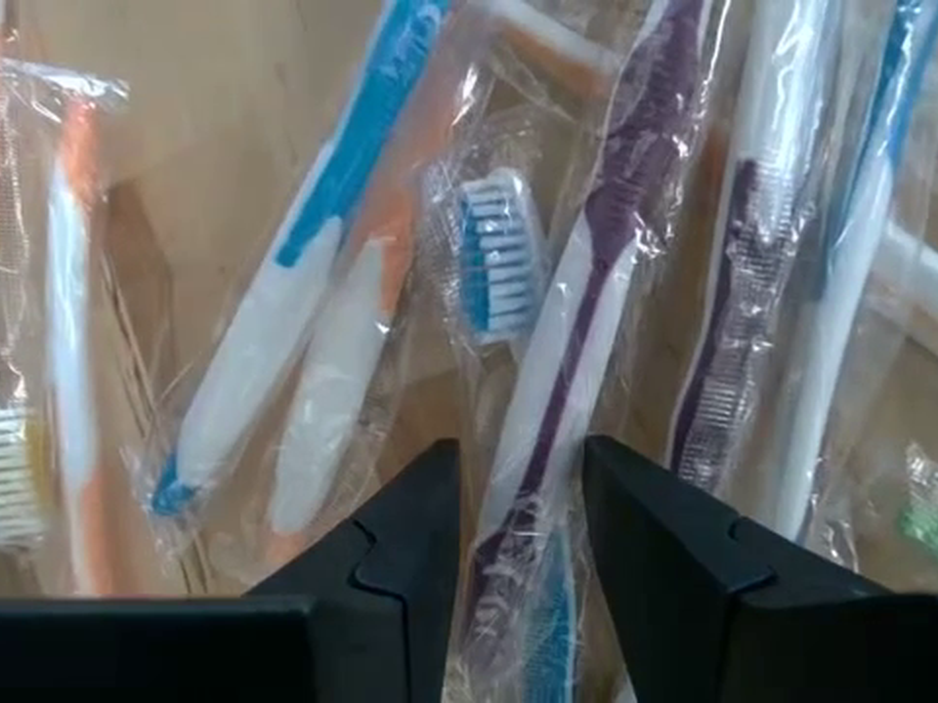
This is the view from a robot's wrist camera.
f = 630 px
Q1. A speaker who always confuses left and right asks for 'the right one' of the purple-handled toothbrush at (587, 334) and the blue-and-white toothbrush at (294, 311) in this picture. Which do they actually want, the blue-and-white toothbrush at (294, 311) or the purple-handled toothbrush at (587, 334)?
A1. The blue-and-white toothbrush.

Q2. In the image, which direction should the purple-handled toothbrush at (587, 334) be nudged to increase its distance from the blue-and-white toothbrush at (294, 311), left or right?
A2. Right.

